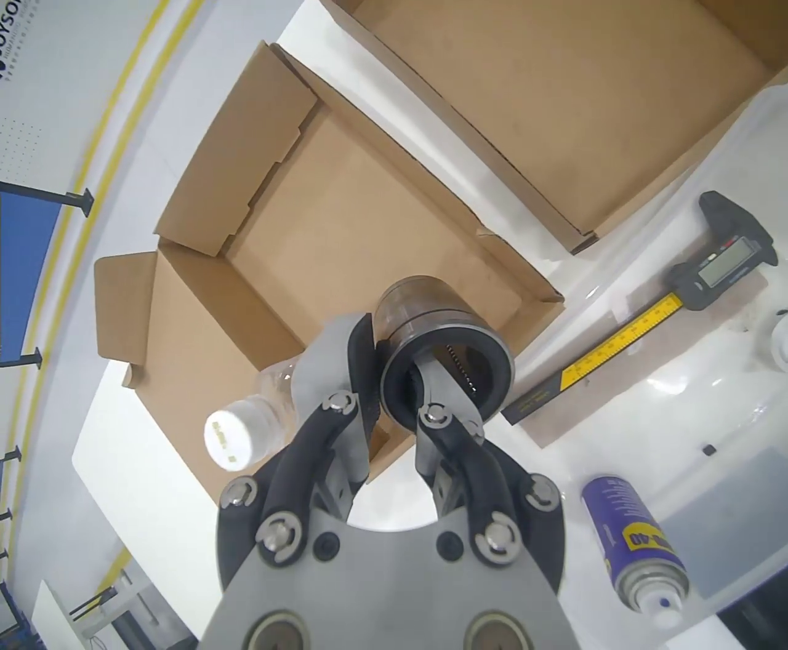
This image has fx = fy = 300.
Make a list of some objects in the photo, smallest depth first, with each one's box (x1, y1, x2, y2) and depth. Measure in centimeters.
1. small black plastic part: [436, 531, 464, 562]; 6.1 cm
2. small black plastic part: [313, 532, 340, 562]; 6.2 cm
3. clear plastic bottle: [204, 355, 300, 471]; 12.5 cm
4. blue spray can: [582, 476, 690, 628]; 15.7 cm
5. open cardboard box: [321, 0, 788, 252]; 21.7 cm
6. open cardboard box: [95, 46, 562, 499]; 30.7 cm

